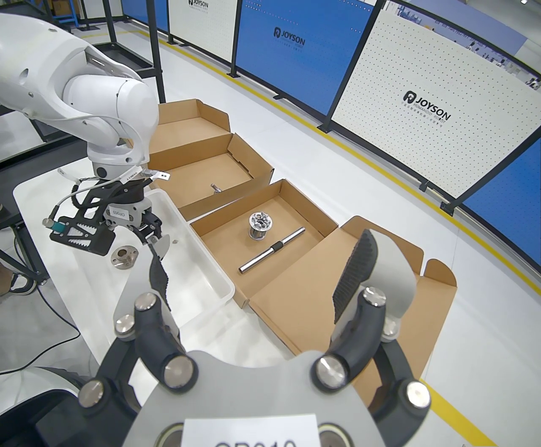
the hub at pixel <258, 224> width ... 0.054 m
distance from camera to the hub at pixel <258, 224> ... 0.514 m
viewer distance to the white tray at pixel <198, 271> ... 0.445 m
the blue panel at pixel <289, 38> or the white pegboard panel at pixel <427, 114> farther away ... the blue panel
